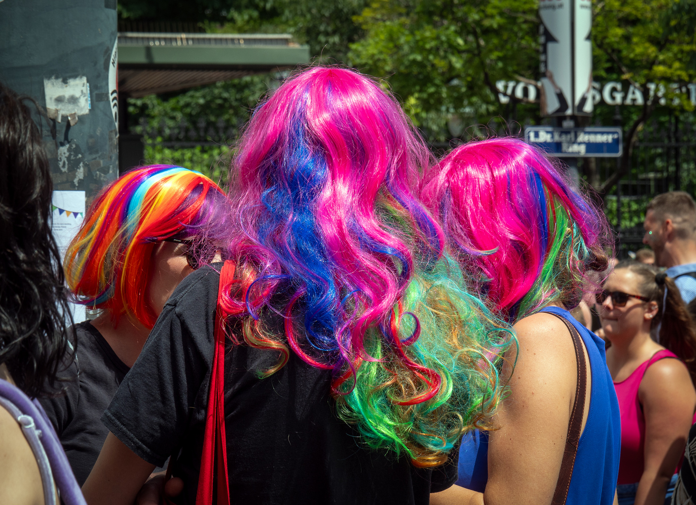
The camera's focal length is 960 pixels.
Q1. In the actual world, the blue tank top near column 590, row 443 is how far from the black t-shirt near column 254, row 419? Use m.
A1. Approximately 0.51 m

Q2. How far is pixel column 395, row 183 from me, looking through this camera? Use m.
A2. Approximately 1.34 m

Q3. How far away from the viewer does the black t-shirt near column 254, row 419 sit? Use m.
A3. Approximately 1.25 m

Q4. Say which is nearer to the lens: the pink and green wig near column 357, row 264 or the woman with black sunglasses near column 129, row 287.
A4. The pink and green wig

